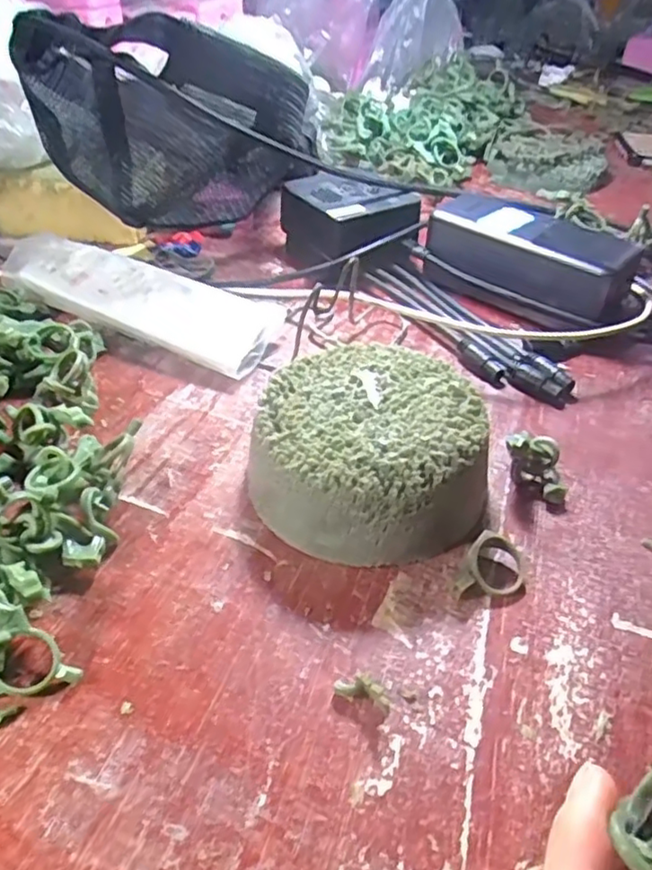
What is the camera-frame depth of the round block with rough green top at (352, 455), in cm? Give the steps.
Edges: (248, 455), (488, 455)
Physical size parallel to the image plane ~ 10.9 cm
Apparent size = 488 - 248 = 240 px
Focal length ~ 640 px
Distance from the camera = focal length * physical size / apparent size = 640 * 10.9 / 240 = 29.1 cm
